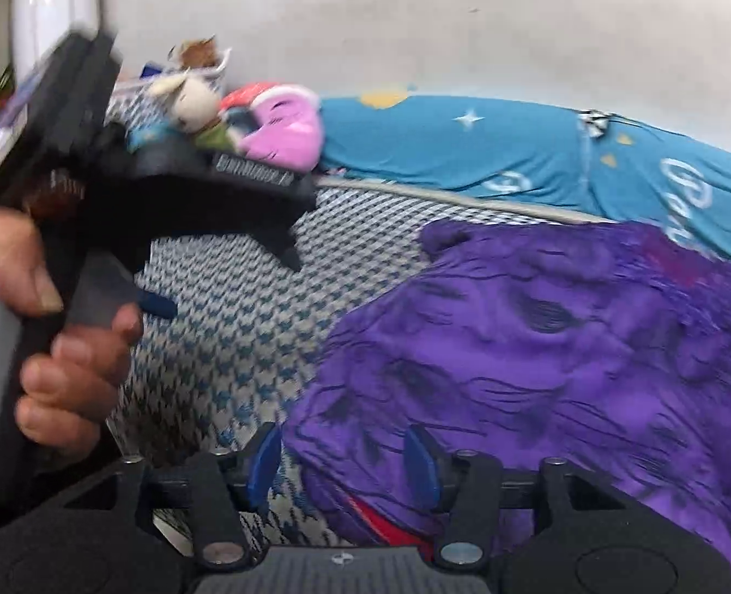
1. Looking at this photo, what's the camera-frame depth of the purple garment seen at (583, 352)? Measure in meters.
roughly 0.24 metres
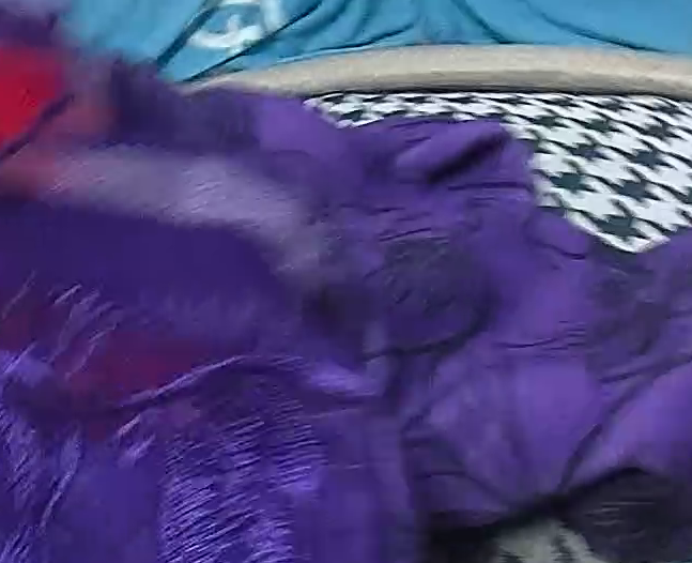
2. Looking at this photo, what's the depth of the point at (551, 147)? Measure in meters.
roughly 0.30 metres
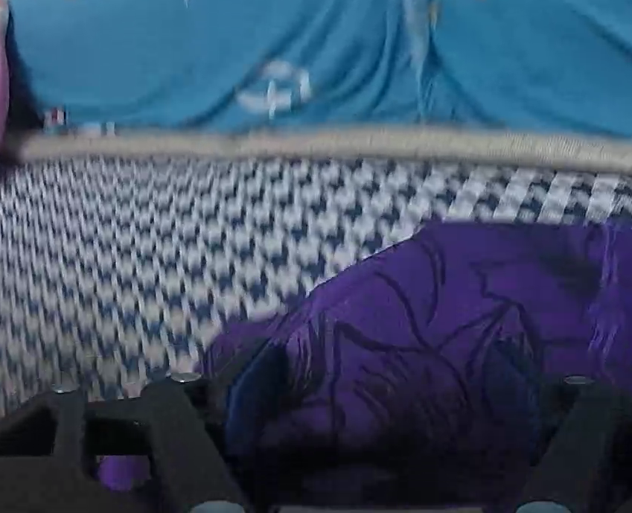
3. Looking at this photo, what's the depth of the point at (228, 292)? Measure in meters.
roughly 0.31 metres
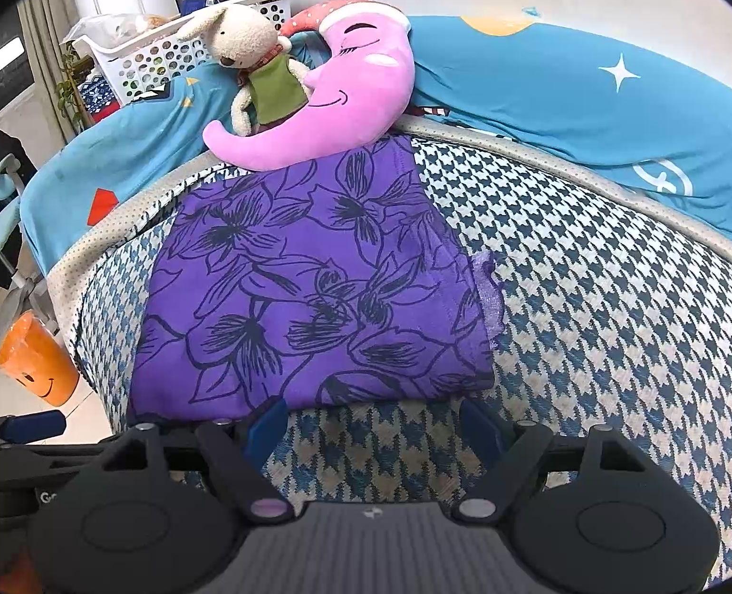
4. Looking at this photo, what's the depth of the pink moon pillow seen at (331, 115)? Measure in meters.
roughly 0.37 metres
